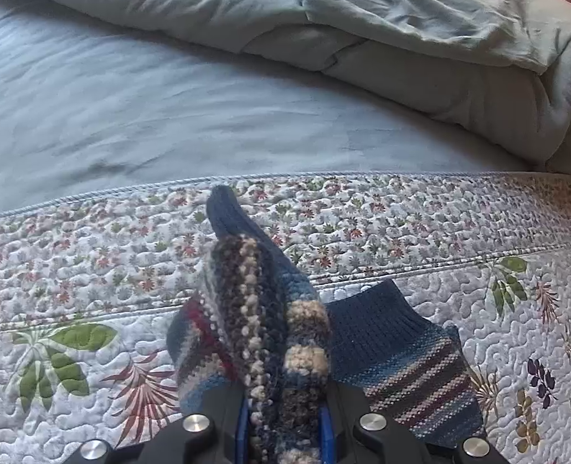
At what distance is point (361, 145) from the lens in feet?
1.679

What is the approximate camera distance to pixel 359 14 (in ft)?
1.574

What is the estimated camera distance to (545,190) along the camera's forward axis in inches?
22.02

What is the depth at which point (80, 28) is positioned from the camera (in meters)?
0.541

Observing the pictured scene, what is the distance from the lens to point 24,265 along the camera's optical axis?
322mm

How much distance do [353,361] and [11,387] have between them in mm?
376

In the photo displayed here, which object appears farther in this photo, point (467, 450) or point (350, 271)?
point (350, 271)

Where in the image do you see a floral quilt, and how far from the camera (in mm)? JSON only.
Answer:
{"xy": [6, 365], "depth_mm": 256}

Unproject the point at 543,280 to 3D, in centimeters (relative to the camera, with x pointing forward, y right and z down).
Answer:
(46.8, 45.2, 6.9)

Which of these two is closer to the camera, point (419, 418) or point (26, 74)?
point (419, 418)

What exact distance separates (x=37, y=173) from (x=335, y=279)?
434 mm

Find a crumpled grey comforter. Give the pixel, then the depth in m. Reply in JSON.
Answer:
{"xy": [366, 15], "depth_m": 0.480}

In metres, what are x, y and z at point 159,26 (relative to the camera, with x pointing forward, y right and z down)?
(0.542, -0.239, -0.404)

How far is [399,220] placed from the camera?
448 millimetres

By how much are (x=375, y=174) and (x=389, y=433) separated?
17.54 inches

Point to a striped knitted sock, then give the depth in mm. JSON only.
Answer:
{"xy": [283, 381], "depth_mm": 100}

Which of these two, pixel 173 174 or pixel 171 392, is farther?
pixel 173 174

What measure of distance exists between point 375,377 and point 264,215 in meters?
0.228

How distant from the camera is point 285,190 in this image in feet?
1.449

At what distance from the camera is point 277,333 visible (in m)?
0.110
